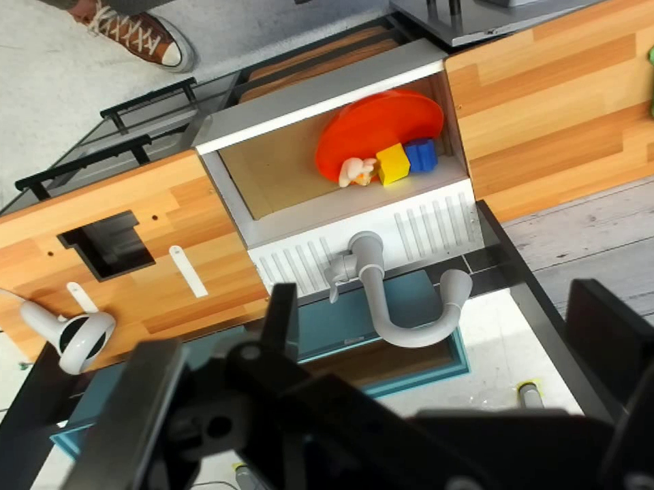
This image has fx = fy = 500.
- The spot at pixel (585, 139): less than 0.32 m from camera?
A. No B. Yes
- A
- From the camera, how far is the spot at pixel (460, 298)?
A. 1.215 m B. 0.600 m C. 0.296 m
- B
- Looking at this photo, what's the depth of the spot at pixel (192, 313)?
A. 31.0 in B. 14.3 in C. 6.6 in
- A
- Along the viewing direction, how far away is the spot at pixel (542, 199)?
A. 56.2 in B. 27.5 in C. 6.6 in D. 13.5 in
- B
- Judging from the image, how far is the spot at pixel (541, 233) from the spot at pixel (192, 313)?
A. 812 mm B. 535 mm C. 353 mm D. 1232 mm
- B
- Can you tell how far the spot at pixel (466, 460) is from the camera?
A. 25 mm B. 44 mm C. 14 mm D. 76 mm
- D
